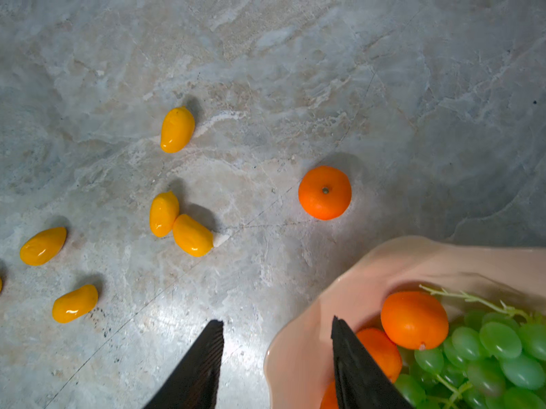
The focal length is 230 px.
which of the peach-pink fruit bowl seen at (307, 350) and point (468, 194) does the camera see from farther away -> point (468, 194)
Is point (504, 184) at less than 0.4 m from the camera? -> yes
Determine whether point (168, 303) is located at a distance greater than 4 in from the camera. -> yes
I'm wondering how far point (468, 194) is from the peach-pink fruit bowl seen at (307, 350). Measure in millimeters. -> 182 mm
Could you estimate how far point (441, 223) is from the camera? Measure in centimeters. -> 20.1 cm
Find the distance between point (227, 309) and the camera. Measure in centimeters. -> 21.4 cm
